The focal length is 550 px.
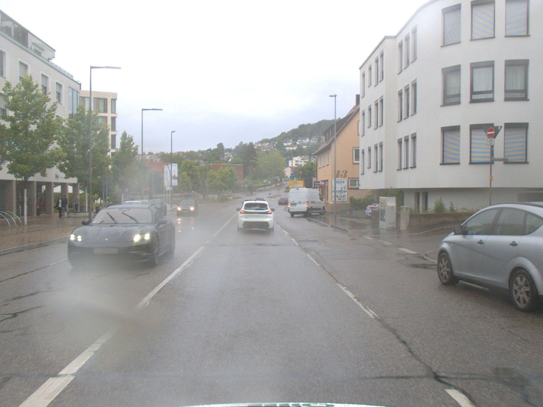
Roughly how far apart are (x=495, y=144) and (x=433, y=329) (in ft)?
70.0

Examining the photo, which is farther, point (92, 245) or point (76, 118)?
point (76, 118)

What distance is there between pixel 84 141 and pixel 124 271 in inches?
1428

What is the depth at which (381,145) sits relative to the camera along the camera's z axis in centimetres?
3623

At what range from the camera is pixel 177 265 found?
1293cm

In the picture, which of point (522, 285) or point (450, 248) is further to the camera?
point (450, 248)

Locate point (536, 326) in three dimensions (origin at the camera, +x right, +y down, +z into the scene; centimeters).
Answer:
(335, 149, 701)

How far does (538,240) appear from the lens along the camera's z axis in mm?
7898

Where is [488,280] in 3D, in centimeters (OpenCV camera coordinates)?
(353, 120, 899)

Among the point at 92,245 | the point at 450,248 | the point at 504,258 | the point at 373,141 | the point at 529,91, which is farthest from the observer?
the point at 373,141

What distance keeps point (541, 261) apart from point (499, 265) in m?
1.12

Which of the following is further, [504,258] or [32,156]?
[32,156]

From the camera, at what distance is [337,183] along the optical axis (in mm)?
57592

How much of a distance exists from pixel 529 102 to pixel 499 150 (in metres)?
2.46

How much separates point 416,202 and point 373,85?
31.9 feet

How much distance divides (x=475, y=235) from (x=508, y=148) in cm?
1815

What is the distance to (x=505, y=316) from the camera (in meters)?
7.66

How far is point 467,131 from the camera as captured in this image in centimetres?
2655

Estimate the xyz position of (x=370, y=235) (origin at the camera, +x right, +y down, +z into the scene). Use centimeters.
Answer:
(430, 133, 2402)

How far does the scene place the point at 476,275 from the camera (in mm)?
9521

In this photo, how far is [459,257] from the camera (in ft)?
33.5

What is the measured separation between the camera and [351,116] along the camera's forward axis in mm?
57550

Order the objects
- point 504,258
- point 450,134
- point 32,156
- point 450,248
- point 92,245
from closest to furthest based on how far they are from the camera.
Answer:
point 504,258 < point 450,248 < point 92,245 < point 450,134 < point 32,156
